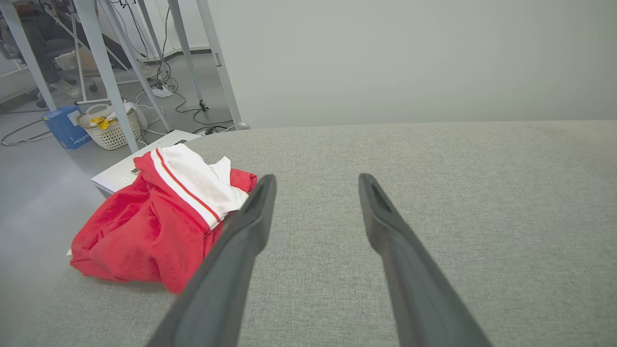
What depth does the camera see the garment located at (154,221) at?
From the viewpoint of this photo, the garment located at (154,221) is 21.2 centimeters away.
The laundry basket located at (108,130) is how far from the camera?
The image puts the laundry basket located at (108,130) at a depth of 100.6 centimeters.
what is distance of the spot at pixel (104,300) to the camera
Relative to the camera, the spot at pixel (104,300) sits at a depth of 20.8 centimeters.
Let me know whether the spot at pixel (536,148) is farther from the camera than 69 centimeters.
No.
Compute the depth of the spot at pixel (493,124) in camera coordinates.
The spot at pixel (493,124) has a depth from the camera of 39.1 centimeters.
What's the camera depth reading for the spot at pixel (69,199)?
Seen from the camera, the spot at pixel (69,199) lies at a depth of 84.1 centimeters.
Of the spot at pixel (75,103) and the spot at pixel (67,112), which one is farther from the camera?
In terms of distance to the camera, between the spot at pixel (67,112) and the spot at pixel (75,103) the larger belongs to the spot at pixel (75,103).
